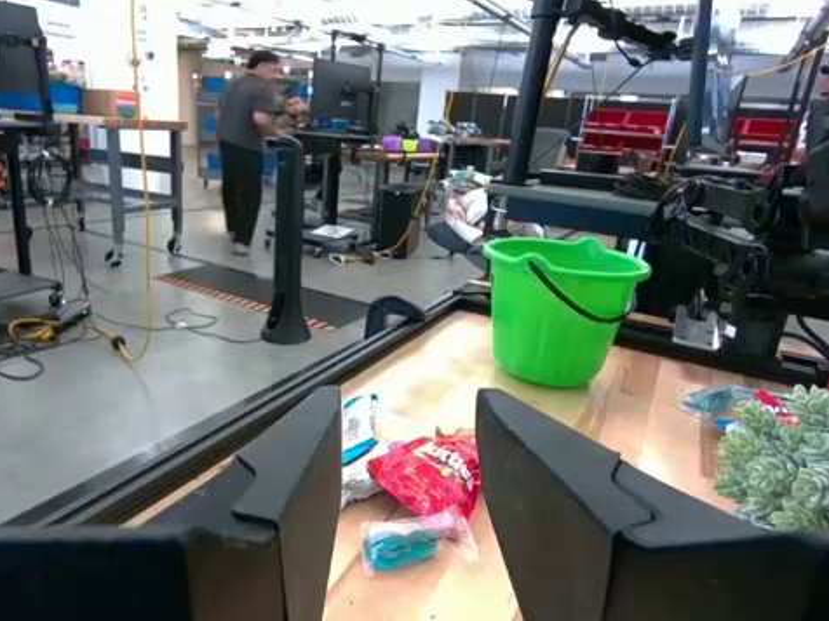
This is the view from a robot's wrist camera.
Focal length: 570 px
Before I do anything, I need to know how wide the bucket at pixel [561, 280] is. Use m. 0.131 m
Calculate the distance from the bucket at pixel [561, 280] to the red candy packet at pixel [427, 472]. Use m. 0.239 m
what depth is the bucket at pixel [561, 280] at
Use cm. 51.9 cm
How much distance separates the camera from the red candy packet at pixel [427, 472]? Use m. 0.382 m
